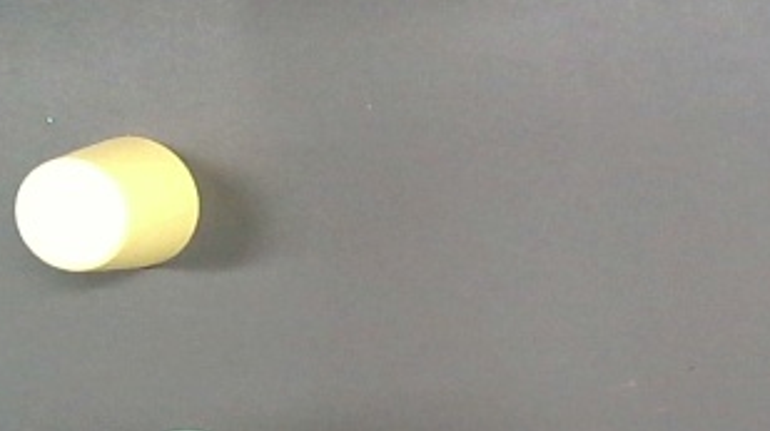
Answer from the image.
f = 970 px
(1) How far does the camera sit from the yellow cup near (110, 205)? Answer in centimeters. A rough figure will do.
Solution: Approx. 48 centimeters
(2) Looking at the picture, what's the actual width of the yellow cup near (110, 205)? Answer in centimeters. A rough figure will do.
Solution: Approx. 10 centimeters
